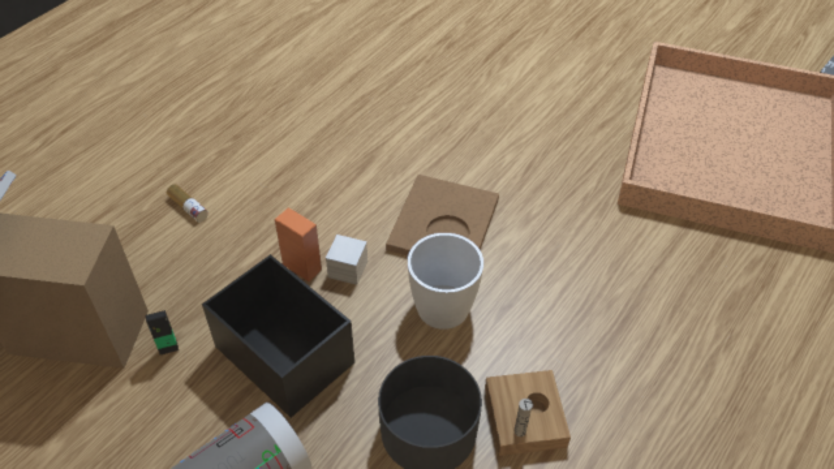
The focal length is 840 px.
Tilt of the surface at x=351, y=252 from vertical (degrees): 90 deg
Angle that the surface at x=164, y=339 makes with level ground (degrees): 90 deg
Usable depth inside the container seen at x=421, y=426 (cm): 4.4 cm
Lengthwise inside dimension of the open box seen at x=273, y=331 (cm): 9.5 cm
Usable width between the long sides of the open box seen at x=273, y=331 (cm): 6.8 cm
